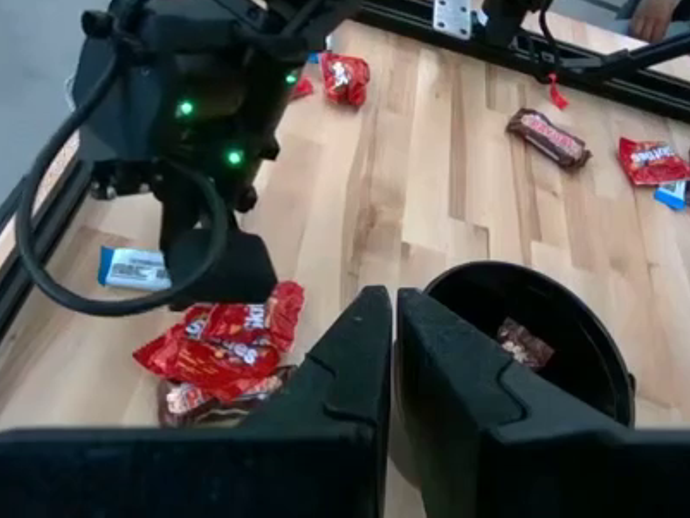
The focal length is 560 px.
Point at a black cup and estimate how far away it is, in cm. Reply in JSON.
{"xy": [489, 291], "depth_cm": 39.0}
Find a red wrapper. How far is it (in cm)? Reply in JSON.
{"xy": [654, 166], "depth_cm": 65.8}
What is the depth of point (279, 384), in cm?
38.9
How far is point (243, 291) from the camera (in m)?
0.333
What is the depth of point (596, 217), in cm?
59.8
